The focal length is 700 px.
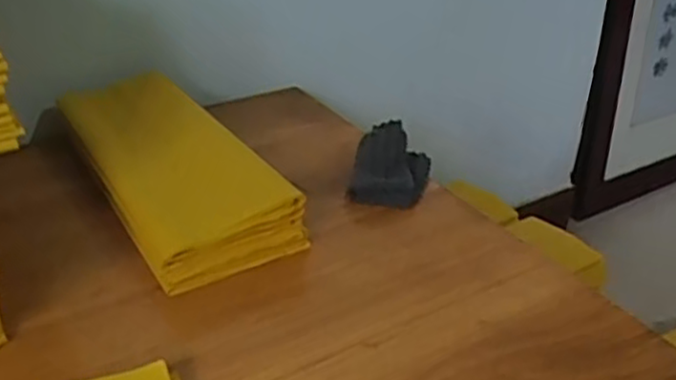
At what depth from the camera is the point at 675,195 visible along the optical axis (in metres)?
1.501

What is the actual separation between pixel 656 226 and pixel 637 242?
0.053 m

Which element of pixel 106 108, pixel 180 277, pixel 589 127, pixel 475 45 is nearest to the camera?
pixel 180 277

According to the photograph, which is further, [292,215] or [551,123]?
[551,123]

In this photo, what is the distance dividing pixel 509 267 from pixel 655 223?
1079mm

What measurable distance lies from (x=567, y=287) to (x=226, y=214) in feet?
0.889

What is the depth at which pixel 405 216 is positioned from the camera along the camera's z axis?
24.75 inches

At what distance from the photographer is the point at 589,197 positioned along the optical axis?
1.459 m

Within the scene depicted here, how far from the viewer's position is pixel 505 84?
131.7 cm

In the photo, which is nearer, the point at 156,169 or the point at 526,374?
the point at 526,374

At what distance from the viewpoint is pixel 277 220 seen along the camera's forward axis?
556 millimetres

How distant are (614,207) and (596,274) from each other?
0.645 meters

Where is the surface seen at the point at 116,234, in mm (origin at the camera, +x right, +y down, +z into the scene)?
(-191, 38, 601)

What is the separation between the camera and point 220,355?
0.480 metres

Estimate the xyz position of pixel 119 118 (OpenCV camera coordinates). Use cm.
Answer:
(-21.3, -6.9, 68.3)

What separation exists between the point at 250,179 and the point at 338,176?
13.0 centimetres

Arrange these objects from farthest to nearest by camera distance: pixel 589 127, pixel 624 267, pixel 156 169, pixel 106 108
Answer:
1. pixel 624 267
2. pixel 589 127
3. pixel 106 108
4. pixel 156 169

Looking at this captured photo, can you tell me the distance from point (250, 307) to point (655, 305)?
4.458ft

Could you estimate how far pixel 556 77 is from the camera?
125.0 cm

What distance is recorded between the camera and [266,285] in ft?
1.806

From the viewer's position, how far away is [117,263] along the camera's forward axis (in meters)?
0.573

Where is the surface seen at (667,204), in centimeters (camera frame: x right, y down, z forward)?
(69.9, 3.1, 148.4)
